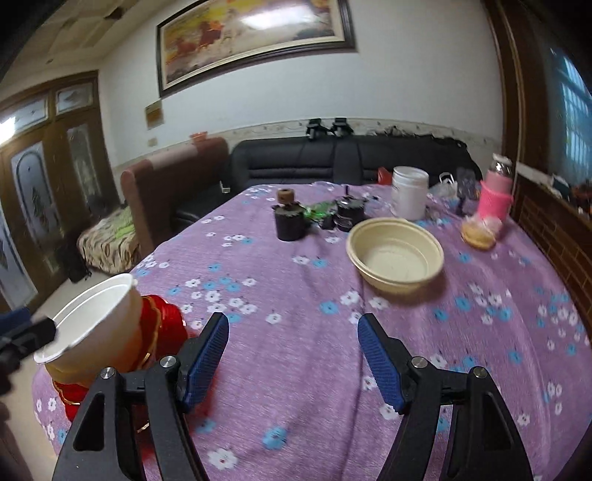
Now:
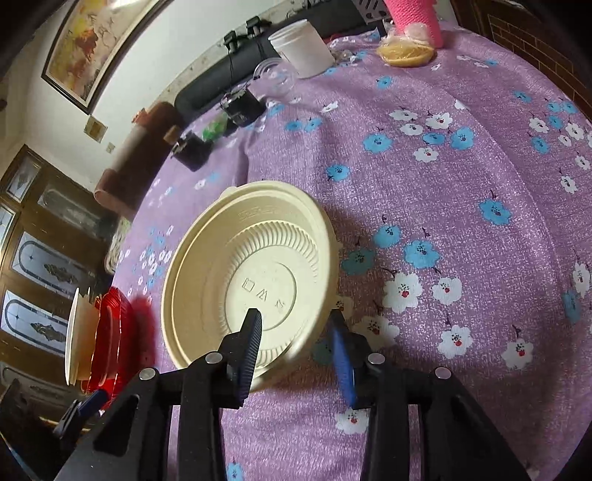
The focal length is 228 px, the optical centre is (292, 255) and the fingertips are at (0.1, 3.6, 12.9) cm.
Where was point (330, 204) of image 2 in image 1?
[439, 334]
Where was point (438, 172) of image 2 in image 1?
[492, 332]
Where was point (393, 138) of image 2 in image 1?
[472, 304]
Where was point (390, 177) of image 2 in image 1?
[470, 328]
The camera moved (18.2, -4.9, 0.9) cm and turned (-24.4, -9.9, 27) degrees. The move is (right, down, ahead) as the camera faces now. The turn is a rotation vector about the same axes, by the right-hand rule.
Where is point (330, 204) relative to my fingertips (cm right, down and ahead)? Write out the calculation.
In image 1: (439, 334)
Lens distortion: too large to triangulate
Estimated depth ≈ 17.4 cm
Right of the camera = (x − centre x) × depth ÷ focal length = (330 − 292) × 17.4 ÷ 228 = 2.9 cm
Down from the camera = (y − centre y) × depth ÷ focal length = (204 − 255) × 17.4 ÷ 228 = -3.9 cm
Offset = (right, down, depth) − fingertips = (2.9, -3.9, 17.4) − (0.1, 3.6, 12.9) = (2.8, -7.5, 4.5) cm
Between the fingers? no
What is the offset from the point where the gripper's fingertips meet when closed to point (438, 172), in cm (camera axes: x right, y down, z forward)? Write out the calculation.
In image 1: (492, 332)
Lens distortion: too large to triangulate
Estimated depth ≈ 13.6 cm
Right of the camera ≈ 10.9 cm
Down from the camera ≈ -6.2 cm
Offset = (right, down, depth) − fingertips = (10.9, -6.2, 13.6) − (0.1, 3.6, 12.9) = (10.8, -9.8, 0.7) cm
Between the fingers? no
